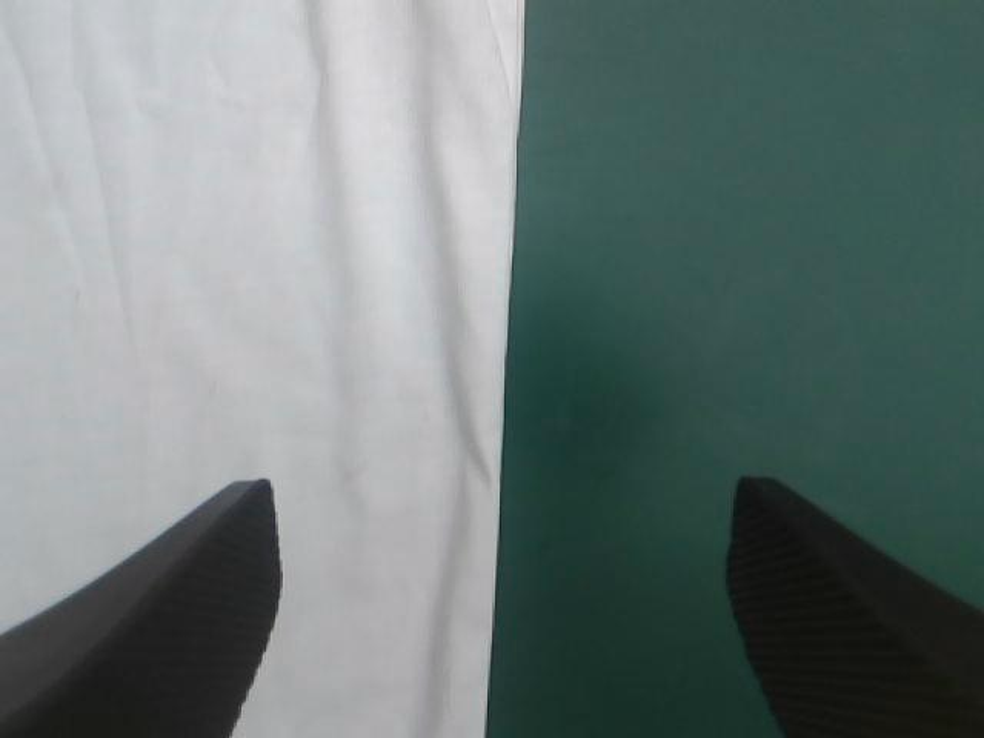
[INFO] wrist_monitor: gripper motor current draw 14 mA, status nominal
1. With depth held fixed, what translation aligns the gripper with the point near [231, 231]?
8.8 centimeters left, 1.5 centimeters up.
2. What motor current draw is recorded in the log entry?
The recorded motor current draw is 14 mA.
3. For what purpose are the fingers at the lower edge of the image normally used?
They are normally used for grasping and holding objects.
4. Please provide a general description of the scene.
A white, lightly wrinkled fabric covers the left side of the view, while a plain dark green surface fills the right side. Two dark, ribbed gripper fingers extend into the view from the lower left and lower right corners.
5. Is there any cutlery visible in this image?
No, there is no cutlery visible in this image.
